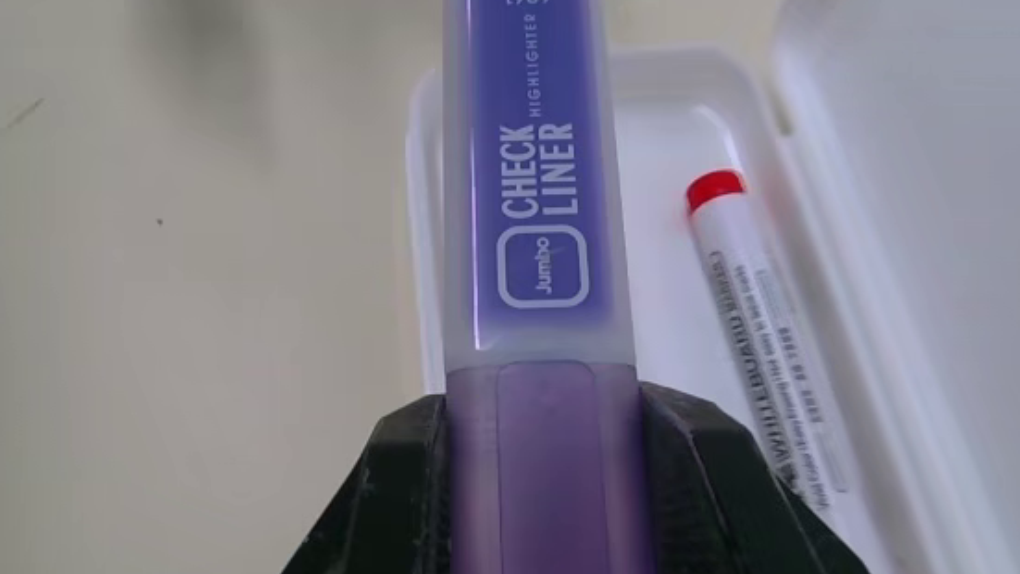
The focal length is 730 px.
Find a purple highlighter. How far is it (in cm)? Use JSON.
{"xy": [550, 556], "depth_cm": 8.7}
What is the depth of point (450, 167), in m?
0.106
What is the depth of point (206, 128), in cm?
19.0
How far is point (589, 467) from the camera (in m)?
0.090
